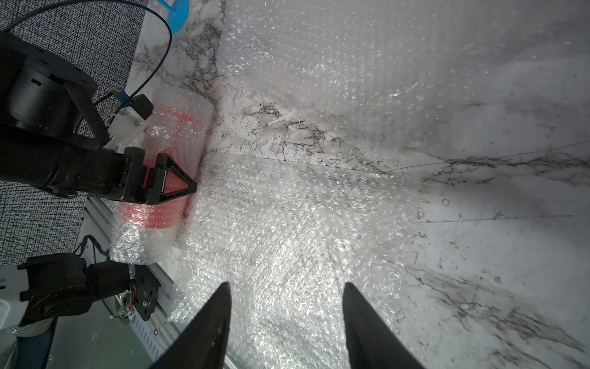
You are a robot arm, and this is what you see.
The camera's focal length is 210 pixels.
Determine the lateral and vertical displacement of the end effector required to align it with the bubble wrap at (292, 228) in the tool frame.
4 millimetres right, then 83 millimetres down
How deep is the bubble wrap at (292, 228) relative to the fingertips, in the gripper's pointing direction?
approx. 149 millimetres
